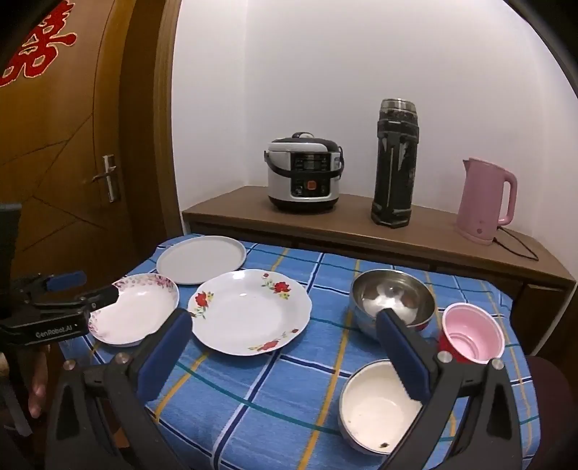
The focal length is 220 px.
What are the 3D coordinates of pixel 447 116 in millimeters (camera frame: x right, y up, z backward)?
(604, 480, -531)

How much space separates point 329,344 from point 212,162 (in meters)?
0.691

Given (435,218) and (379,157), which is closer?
(379,157)

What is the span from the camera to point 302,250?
1.745 ft

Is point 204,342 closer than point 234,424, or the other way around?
point 234,424

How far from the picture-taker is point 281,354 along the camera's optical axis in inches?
9.88

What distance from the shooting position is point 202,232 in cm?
63.7

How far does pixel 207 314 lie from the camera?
0.293 metres

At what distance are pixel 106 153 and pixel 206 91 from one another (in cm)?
38.6

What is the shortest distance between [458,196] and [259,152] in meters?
0.837

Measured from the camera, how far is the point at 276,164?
538 millimetres

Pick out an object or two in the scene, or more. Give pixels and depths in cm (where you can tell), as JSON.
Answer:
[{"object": "steel bowl", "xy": [393, 300], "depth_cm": 29.2}, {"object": "pink cup", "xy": [473, 332]}, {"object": "cream bowl", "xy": [375, 404], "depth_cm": 17.4}]

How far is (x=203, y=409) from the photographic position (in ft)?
0.569

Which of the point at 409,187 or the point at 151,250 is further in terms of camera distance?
the point at 151,250

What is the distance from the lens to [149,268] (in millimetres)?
413

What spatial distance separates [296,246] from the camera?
0.537 m

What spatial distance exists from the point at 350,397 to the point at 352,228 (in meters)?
0.388

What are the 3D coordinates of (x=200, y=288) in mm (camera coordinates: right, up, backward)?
(-128, -63, -320)
